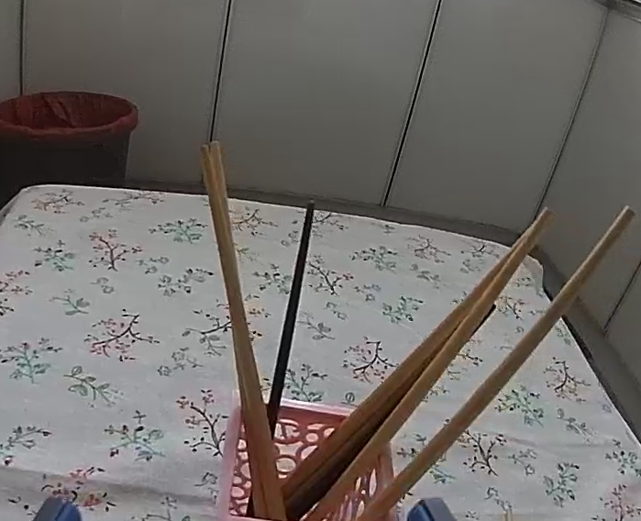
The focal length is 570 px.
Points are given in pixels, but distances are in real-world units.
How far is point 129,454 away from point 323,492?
13.4cm

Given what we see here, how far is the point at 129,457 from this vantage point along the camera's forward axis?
31.4cm

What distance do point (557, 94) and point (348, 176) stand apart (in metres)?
0.53

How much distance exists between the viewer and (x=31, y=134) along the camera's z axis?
753 mm

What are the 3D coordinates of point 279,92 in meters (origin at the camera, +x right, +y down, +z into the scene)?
(-0.074, -0.337, 1.092)

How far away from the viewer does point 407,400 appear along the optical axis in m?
0.24

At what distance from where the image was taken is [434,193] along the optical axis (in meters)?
1.28

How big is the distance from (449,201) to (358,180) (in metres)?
0.23

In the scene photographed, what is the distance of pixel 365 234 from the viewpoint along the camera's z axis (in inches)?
24.48

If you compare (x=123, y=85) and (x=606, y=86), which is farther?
(x=606, y=86)

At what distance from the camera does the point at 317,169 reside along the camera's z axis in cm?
120.1

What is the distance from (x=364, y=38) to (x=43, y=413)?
3.115 feet

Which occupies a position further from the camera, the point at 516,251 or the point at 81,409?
the point at 81,409

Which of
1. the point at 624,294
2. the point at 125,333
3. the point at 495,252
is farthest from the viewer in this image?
the point at 624,294

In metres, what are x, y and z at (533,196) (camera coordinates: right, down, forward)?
(0.524, -0.171, 1.323)

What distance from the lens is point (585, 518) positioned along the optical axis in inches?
14.00

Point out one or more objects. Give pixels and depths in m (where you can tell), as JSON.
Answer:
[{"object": "black chopstick", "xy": [292, 311]}, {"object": "red liner", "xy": [61, 132], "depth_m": 0.764}]

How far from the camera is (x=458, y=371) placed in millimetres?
468
